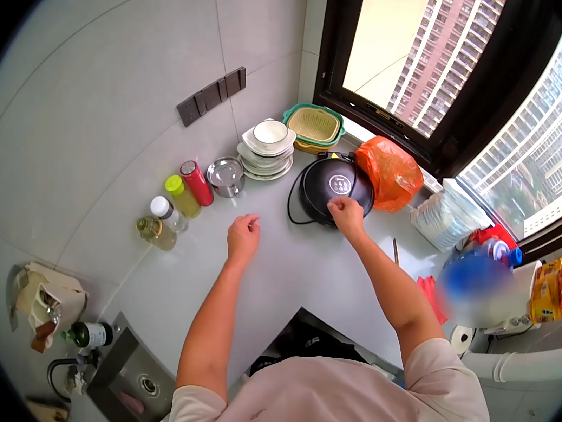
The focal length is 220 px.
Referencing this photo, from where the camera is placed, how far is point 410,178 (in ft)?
2.317

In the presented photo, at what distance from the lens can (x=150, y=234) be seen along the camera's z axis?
1.995 feet

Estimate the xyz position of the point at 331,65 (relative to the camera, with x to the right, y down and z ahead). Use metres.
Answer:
(0.215, -0.652, 0.782)

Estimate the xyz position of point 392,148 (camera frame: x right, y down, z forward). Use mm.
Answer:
(426, -243, 725)

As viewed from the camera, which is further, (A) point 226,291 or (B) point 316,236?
(B) point 316,236

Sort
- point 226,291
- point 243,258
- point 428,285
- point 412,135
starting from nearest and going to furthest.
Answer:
point 226,291 → point 243,258 → point 428,285 → point 412,135

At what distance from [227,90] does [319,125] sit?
489 millimetres

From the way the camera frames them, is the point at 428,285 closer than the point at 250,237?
No

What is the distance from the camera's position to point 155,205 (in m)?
0.588

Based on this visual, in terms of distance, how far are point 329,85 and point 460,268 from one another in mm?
1002

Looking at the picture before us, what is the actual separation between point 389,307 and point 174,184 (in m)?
0.685

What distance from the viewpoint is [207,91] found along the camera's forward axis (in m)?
0.552

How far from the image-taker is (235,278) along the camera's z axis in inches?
17.27

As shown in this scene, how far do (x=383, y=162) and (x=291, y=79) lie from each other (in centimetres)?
54.7

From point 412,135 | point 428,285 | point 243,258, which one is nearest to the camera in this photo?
point 243,258

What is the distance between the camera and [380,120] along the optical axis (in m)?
0.833

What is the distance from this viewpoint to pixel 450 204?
0.597m

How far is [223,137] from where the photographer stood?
778mm

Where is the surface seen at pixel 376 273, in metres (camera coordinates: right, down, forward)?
(0.211, 0.141, 0.435)

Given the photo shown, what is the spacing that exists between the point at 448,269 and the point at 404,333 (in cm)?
60.2

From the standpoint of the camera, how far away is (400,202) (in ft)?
2.487

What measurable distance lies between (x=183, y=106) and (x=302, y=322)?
1403 mm

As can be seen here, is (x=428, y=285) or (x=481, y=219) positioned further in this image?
(x=428, y=285)
